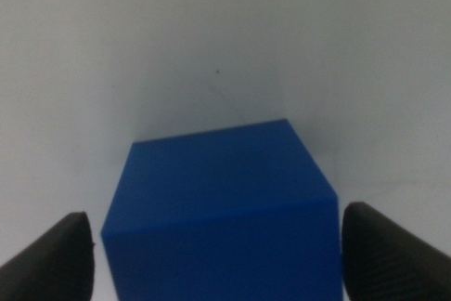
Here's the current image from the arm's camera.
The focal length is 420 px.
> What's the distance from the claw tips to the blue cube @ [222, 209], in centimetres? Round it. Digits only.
3
